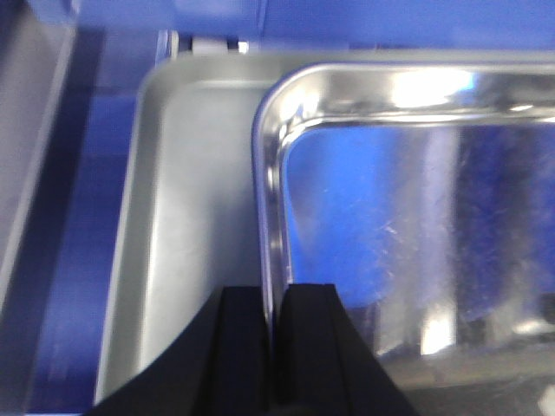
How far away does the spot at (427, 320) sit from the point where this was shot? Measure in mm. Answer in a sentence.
The spot at (427, 320) sits 172 mm from the camera.
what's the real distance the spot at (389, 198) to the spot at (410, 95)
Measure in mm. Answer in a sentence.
Measured in 3D, the distance from the spot at (389, 198) to the spot at (410, 95) is 51 mm.
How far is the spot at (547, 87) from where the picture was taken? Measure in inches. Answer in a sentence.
The depth of the spot at (547, 87) is 8 in.
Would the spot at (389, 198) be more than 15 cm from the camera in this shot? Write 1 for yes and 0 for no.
1
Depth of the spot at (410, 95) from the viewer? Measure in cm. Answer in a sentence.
The estimated depth of the spot at (410, 95) from the camera is 20 cm.
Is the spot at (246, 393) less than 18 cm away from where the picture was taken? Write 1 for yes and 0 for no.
1
